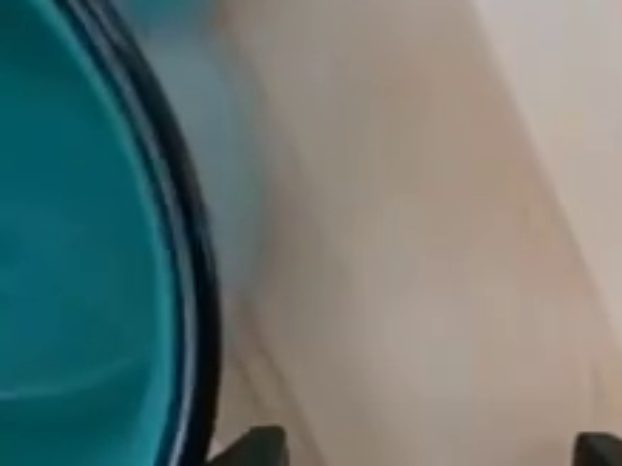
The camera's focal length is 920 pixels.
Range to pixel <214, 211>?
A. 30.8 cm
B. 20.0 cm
B. 20.0 cm

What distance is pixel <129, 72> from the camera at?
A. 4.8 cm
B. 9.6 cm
B. 9.6 cm

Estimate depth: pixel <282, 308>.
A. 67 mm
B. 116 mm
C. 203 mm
C. 203 mm

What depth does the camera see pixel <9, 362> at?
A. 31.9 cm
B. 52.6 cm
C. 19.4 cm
C. 19.4 cm

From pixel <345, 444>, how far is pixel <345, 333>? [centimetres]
2.6 cm

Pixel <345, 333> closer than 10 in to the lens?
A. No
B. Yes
B. Yes

